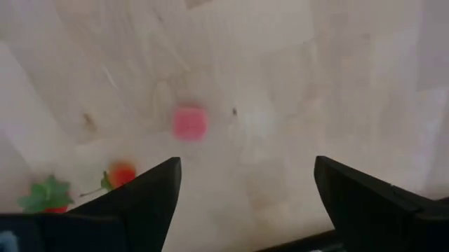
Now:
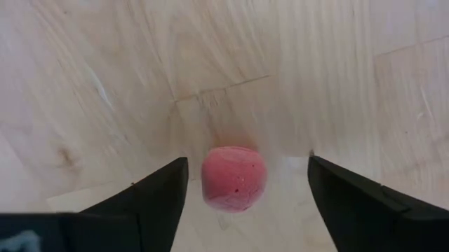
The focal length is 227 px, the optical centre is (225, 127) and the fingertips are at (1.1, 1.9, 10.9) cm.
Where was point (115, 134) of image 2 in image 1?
[119, 103]
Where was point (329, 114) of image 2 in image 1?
[242, 87]
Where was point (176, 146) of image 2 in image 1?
[157, 109]
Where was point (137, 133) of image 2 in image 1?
[132, 102]
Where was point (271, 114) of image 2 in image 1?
[210, 88]
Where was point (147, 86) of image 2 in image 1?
[138, 74]
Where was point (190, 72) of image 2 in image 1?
[163, 65]
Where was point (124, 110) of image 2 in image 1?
[125, 89]
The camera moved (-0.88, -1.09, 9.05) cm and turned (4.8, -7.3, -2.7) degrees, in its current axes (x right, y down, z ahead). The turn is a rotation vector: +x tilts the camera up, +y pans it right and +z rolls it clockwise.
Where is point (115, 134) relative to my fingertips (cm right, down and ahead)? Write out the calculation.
Same point in image 1: (119, 103)
Lens distortion: small
Without the rotation = (119, 103) rotated by (-4.8, 7.3, 2.7) degrees = (154, 119)
Disparity in x = 154 - 115 = 39 px
Pixels from centre = 154 - 225 = -71 px
Depth = (focal length * move right - pixels from centre * move ahead) / disparity = (227 * (-0.88) - (-71) * 9.05) / 39 = (-199.76 - (-642.55)) / 39 = 442.79 / 39 = 11.4 cm
Right of the camera = (x - centre x) * depth / focal length = (115 - 225) * 11.4 / 227 = -5.5 cm
Down from the camera = (y - centre y) * depth / focal length = (134 - 127) * 11.4 / 227 = 0.4 cm
Offset = (right, down, depth) - fingertips = (-5.5, 0.4, 11.4) - (1.1, 1.9, 10.9) = (-6.6, -1.5, 0.5) cm
If I closed now, would that point be between the fingertips? no
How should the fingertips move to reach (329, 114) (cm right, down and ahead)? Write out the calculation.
Same point in image 1: (242, 87)
Lens distortion: small
Without the rotation = (242, 87) rotated by (-4.8, 7.3, 2.7) degrees = (273, 107)
Disparity in x = 273 - 329 = -56 px
Pixels from centre = 273 - 225 = 48 px
Depth = (focal length * move right - pixels from centre * move ahead) / disparity = (227 * (-0.88) - 48 * 9.05) / (-56) = (-199.76 - 434.4) / (-56) = -634.16 / (-56) = 11.3 cm
Right of the camera = (x - centre x) * depth / focal length = (329 - 225) * 11.3 / 227 = 5.2 cm
Down from the camera = (y - centre y) * depth / focal length = (114 - 127) * 11.3 / 227 = -0.6 cm
Offset = (right, down, depth) - fingertips = (5.2, -0.6, 11.3) - (1.1, 1.9, 10.9) = (4.1, -2.5, 0.4) cm
If I closed now, would that point be between the fingertips? no
